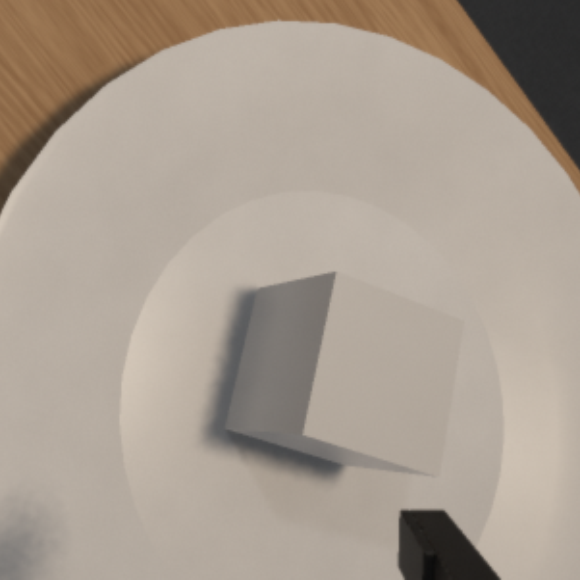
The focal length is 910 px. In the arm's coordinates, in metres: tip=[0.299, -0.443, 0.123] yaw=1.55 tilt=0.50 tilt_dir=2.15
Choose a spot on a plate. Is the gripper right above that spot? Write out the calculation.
Plate: pixel (176, 276)
Going straight down, the gripper lands at: (23, 478)
Gap right in the picture ≈ 0.050 m
Gap up in the picture ≈ 0.061 m
Picture right, in the arm's axes = (cos(yaw), sin(yaw)) = (cos(1.55), sin(1.55)) = (0.021, 1.000)
Picture up, in the arm's axes = (-sin(yaw), cos(yaw)) = (-1.000, 0.021)
Move = gap right × picture right + gap up × picture up = 0.050 × (0.021, 1.000) + 0.061 × (-1.000, 0.021) = (-0.060, 0.051) m
New position = tip + move = (0.299, -0.443) + (-0.060, 0.051) = (0.239, -0.392) m
Distance to move = √((-0.060)² + 0.051²) = 0.079 m
Lined up (within 0.02 m)? 0.079 ≥ 0.02, so no
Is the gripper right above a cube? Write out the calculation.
Cube: pixel (347, 374)
Going straight down, the gripper lands at: (23, 478)
Gap right in the picture ≈ 0.082 m
Gap up in the picture ≈ 0.030 m
Picture right, in the arm's axes = (cos(yaw), sin(yaw)) = (cos(1.55), sin(1.55)) = (0.021, 1.000)
Picture up, in the arm's axes = (-sin(yaw), cos(yaw)) = (-1.000, 0.021)
Move = gap right × picture right + gap up × picture up = 0.082 × (0.021, 1.000) + 0.030 × (-1.000, 0.021) = (-0.028, 0.083) m
New position = tip + move = (0.299, -0.443) + (-0.028, 0.083) = (0.271, -0.360) m
Distance to move = √((-0.028)² + 0.083²) = 0.088 m
Lined up (within 0.02 m)? 0.088 ≥ 0.02, so no
